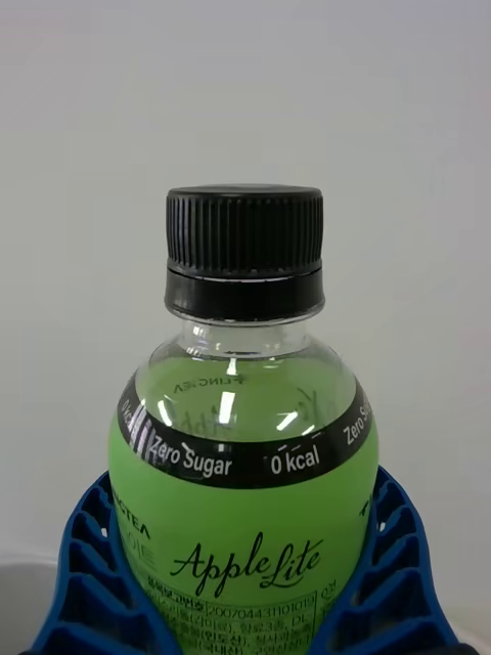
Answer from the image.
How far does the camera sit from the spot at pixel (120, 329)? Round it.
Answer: approximately 0.31m
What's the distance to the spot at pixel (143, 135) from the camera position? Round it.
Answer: approximately 0.29m
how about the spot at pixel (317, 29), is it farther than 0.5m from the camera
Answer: no
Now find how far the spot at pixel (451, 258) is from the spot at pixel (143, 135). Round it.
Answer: approximately 0.24m
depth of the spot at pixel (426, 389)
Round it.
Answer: approximately 0.28m
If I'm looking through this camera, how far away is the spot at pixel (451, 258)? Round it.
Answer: approximately 0.27m
